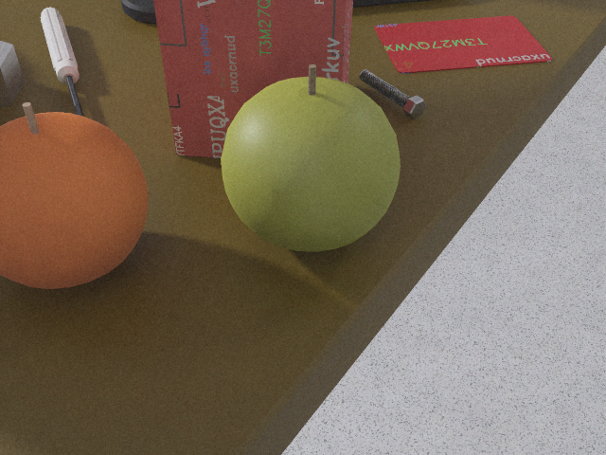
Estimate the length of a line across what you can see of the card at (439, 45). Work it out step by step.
Physical span ≈ 8.6 cm
Edge pixels: (385, 49), (535, 39)
Span in pixels = √((535 − 385)² + (49 − 39)²) = 150 px
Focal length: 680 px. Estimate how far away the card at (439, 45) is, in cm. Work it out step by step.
Distance from the camera = focal length × physical span / span in pixels = 680 × 8.6 / 150 = 39.0 cm
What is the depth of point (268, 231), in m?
0.23
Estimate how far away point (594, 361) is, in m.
1.19
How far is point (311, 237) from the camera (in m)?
0.23
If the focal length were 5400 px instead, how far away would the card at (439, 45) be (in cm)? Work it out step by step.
Distance from the camera = focal length × physical span / span in pixels = 5400 × 8.6 / 150 = 309.6 cm
